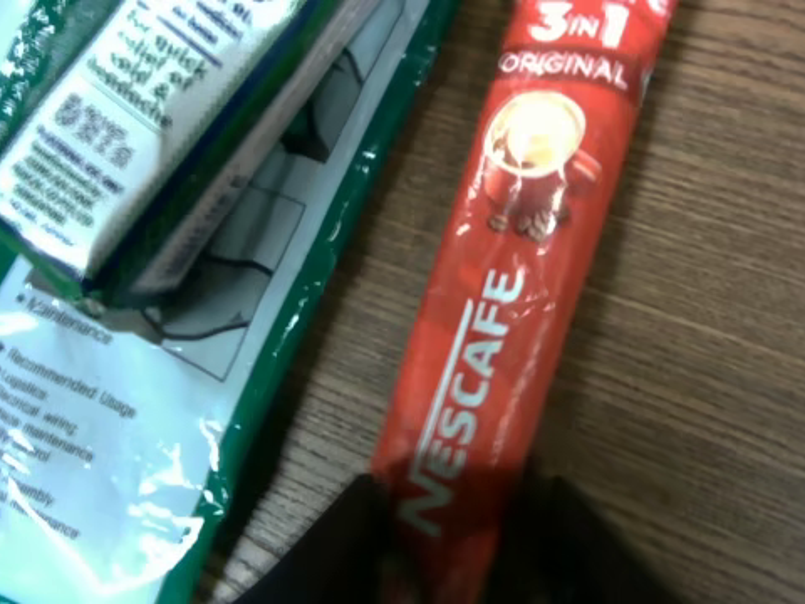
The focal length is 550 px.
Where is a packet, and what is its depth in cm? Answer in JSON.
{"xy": [581, 44], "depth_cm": 9.4}
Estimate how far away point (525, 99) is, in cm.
9.5
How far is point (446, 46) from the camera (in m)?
0.119
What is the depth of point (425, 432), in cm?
8.9
